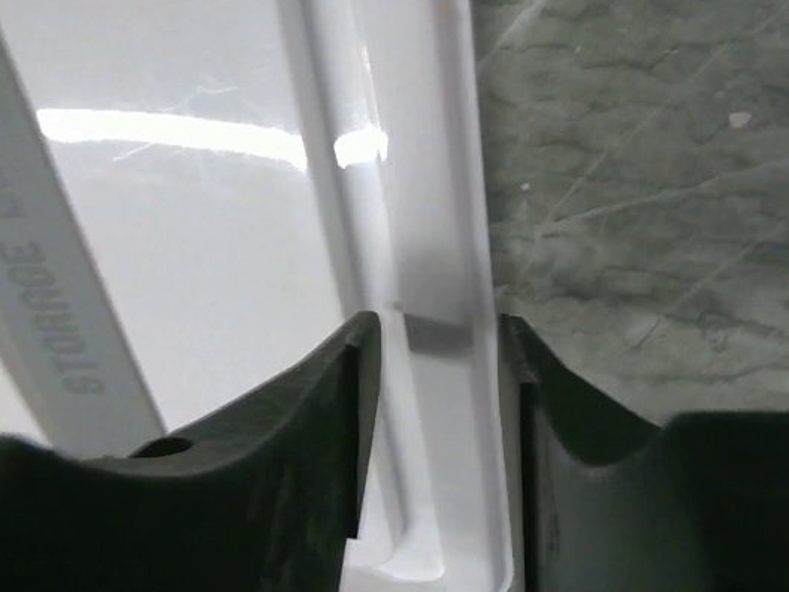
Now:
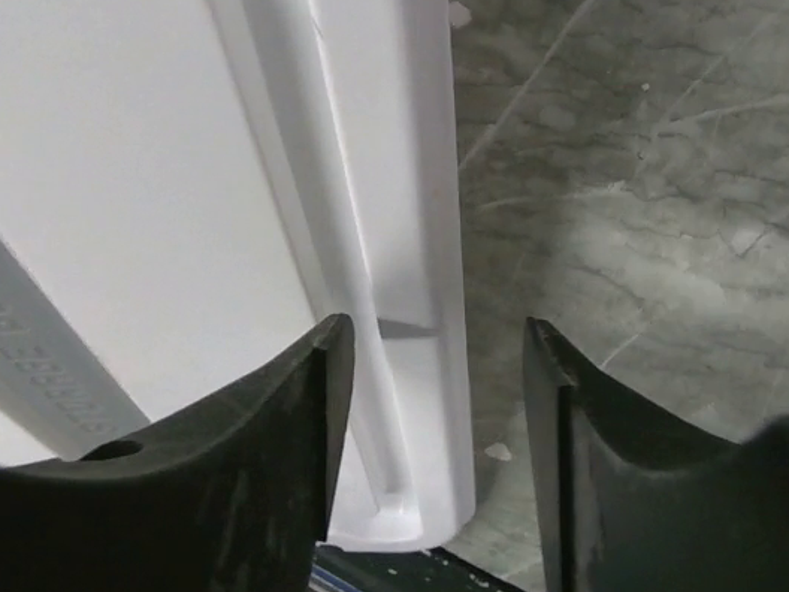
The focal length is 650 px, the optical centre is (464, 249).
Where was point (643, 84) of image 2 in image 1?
[522, 184]
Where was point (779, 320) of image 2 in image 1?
[675, 402]
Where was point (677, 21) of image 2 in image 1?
[556, 117]
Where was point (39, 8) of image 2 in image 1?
out of view
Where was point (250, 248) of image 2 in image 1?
hidden
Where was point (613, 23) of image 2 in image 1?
[483, 120]
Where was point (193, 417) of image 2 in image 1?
on the gripper
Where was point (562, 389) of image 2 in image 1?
on the gripper
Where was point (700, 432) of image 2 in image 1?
on the gripper
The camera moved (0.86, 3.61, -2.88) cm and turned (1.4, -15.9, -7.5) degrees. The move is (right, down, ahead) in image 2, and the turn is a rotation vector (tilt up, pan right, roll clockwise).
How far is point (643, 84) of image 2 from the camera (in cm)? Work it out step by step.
In image 1: (522, 184)
Lens distortion: small
Without the rotation = (522, 184) rotated by (-1.4, 15.9, 7.5) degrees = (720, 217)
Disparity in y = 217 - 84 = 133 px
Pixels from centre = 217 - 249 = -32 px
Depth = (focal length * move down - pixels from centre * move ahead) / disparity = (650 * 3.61 - (-32) * (-2.88)) / 133 = (2346.5 - 92.16) / 133 = 2254.34 / 133 = 16.9 cm
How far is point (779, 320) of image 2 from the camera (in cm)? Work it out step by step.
In image 1: (675, 402)
Lens distortion: small
Without the rotation = (675, 402) rotated by (-1.4, 15.9, 7.5) degrees = (874, 485)
Disparity in y = 485 - 320 = 165 px
Pixels from centre = 485 - 249 = 236 px
Depth = (focal length * move down - pixels from centre * move ahead) / disparity = (650 * 3.61 - 236 * (-2.88)) / 165 = (2346.5 - (-679.68)) / 165 = 3026.18 / 165 = 18.3 cm
